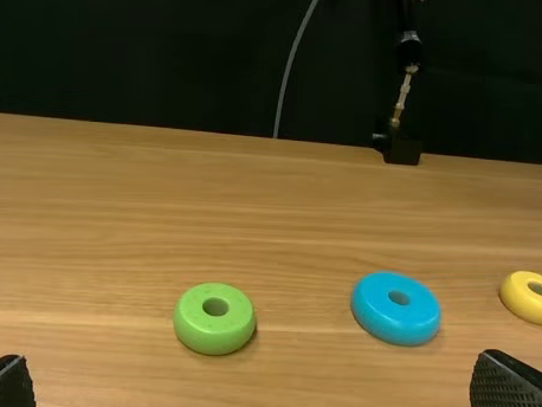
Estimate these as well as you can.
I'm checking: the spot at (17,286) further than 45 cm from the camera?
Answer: No.
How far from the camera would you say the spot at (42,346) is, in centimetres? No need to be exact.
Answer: 26 cm.
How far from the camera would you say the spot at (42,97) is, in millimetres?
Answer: 664 mm.
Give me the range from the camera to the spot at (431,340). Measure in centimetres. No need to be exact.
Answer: 33 cm.
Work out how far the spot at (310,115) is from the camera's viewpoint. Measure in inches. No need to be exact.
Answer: 28 in.
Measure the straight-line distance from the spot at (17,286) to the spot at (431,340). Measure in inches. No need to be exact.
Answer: 11 in.
